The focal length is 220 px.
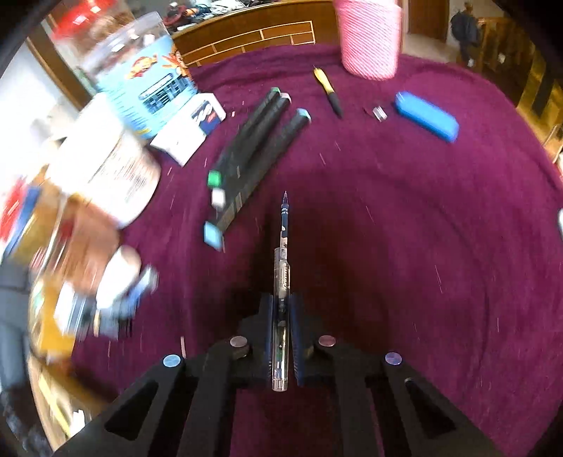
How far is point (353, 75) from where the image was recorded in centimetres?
21.9

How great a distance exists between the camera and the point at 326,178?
0.165 m

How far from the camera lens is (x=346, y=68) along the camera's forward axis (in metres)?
0.221

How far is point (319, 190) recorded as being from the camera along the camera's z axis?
6.36 inches

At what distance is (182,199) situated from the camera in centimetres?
18.8

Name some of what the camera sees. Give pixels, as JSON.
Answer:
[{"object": "clear pen", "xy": [282, 281]}]

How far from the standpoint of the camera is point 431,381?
93mm

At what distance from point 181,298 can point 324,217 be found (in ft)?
0.407

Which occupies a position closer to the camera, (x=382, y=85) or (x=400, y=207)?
(x=400, y=207)

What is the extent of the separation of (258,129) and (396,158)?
0.129m

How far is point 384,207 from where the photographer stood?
146 mm

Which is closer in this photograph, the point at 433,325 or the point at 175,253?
the point at 433,325

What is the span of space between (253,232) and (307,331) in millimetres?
90

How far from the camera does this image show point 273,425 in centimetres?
10.5

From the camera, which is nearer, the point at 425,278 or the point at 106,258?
the point at 425,278

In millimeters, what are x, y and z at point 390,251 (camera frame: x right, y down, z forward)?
(77, 6, 133)

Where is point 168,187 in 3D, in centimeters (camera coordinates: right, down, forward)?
(-11.4, -5.7, 19.9)

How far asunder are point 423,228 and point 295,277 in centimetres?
10.2
